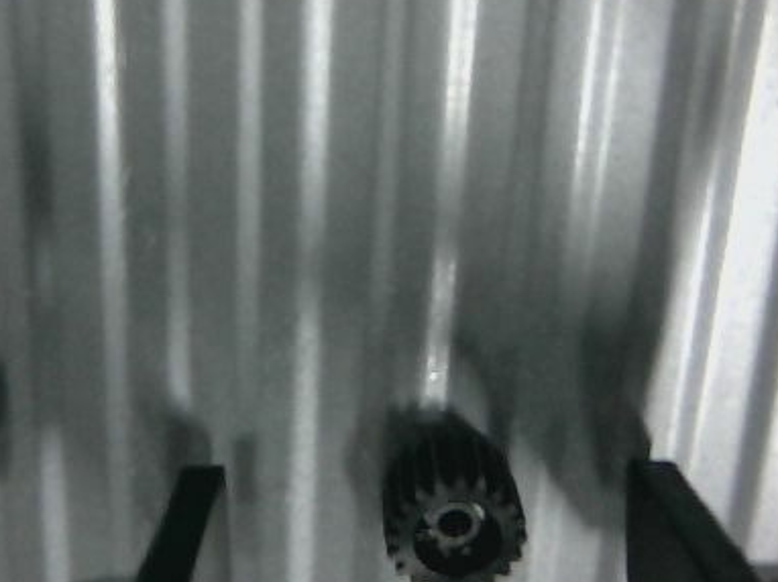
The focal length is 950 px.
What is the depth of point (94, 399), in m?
0.151
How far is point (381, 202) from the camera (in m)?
0.142
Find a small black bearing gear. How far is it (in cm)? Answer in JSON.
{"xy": [453, 507], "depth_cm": 14.6}
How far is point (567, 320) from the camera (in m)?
0.147
